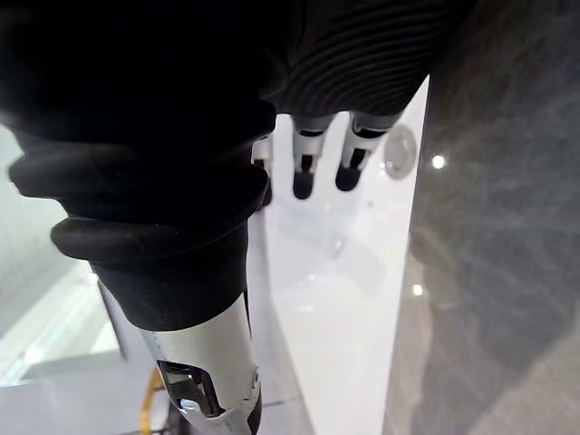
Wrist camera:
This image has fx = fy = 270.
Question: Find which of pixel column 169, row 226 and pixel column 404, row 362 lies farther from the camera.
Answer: pixel column 404, row 362

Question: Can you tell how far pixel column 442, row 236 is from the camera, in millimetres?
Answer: 87

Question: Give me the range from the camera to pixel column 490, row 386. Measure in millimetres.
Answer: 77

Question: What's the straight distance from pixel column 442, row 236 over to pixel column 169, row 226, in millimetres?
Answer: 80

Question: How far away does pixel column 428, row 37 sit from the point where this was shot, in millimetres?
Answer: 64

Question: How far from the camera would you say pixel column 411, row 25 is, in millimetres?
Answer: 61

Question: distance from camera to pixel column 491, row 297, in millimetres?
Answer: 73

